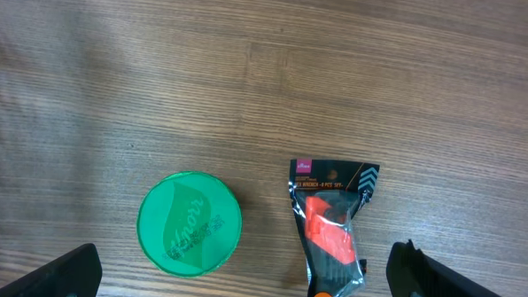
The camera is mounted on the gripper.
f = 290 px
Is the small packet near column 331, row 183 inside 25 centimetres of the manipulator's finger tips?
Yes
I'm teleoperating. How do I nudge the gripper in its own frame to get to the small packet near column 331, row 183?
8.2 centimetres to the right; 6.8 centimetres down; 16.0 centimetres forward
